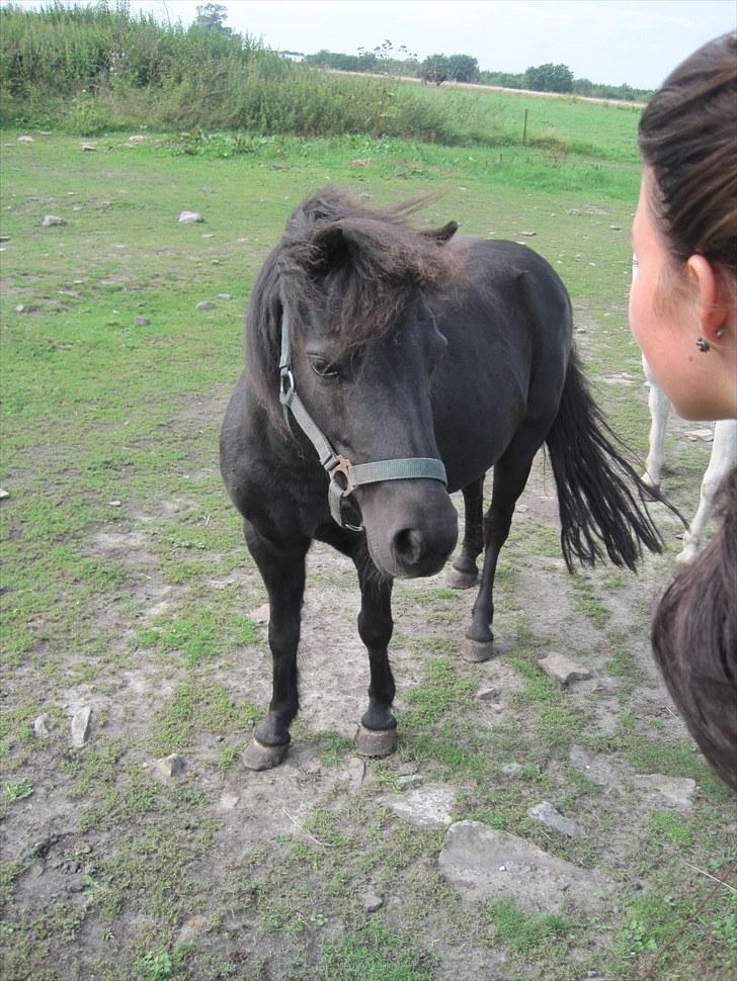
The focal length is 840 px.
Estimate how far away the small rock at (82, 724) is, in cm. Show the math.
Opposite edges: (85, 706), (76, 749)
Actual size ≈ 15.5 cm
Size in pixels = √((85 − 76)² + (749 − 706)²) = 44 px
Depth = focal length × actual size ÷ size in pixels = 840 × 15.5 ÷ 44 = 295.9 cm
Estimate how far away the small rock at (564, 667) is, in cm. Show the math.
Opposite edges: (545, 656), (587, 680)
Actual size ≈ 19.8 cm
Size in pixels = √((587 − 545)² + (680 − 656)²) = 48 px
Depth = focal length × actual size ÷ size in pixels = 840 × 19.8 ÷ 48 = 346.5 cm
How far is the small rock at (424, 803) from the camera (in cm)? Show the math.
Opposite edges: (383, 802), (455, 802)
Actual size ≈ 23.7 cm
Size in pixels = 455 − 383 = 72 px
Depth = focal length × actual size ÷ size in pixels = 840 × 23.7 ÷ 72 = 276.5 cm
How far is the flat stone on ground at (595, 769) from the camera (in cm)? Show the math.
Opposite edges: (569, 756), (621, 776)
Actual size ≈ 19.8 cm
Size in pixels = √((621 − 569)² + (776 − 756)²) = 56 px
Depth = focal length × actual size ÷ size in pixels = 840 × 19.8 ÷ 56 = 297.0 cm
